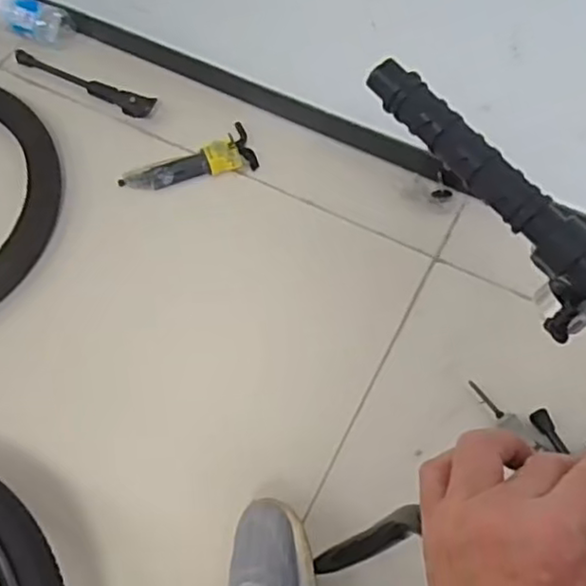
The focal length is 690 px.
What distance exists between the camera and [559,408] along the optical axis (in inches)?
35.04

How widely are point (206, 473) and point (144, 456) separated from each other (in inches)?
3.15

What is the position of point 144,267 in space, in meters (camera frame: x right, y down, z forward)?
(-0.213, -0.036, 0.984)

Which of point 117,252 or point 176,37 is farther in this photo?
point 176,37

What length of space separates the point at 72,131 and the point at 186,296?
1.132 ft

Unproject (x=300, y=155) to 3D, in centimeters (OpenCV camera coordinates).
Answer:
(1.1, -21.2, 106.1)

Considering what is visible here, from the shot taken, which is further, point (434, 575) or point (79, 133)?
point (79, 133)

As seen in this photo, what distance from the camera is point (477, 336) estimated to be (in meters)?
0.936

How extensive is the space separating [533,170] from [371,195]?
0.229m

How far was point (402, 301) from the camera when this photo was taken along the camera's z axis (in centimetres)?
98.9

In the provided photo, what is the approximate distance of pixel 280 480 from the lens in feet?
2.854

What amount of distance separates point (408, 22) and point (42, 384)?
633mm

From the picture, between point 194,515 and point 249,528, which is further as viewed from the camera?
point 194,515

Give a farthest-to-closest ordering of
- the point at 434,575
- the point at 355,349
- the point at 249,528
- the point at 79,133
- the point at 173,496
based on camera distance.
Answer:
the point at 79,133 → the point at 355,349 → the point at 173,496 → the point at 249,528 → the point at 434,575

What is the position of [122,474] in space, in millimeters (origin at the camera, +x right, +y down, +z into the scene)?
(-204, 218, 822)

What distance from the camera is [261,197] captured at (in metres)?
1.049

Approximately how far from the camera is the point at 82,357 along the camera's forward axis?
87.5cm

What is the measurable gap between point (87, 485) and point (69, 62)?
710 millimetres

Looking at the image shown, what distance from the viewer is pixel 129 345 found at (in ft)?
2.932

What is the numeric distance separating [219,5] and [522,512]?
2.992 ft

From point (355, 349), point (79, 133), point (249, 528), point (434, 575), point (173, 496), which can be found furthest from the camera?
point (79, 133)

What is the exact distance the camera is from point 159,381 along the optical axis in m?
0.883

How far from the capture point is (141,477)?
828mm
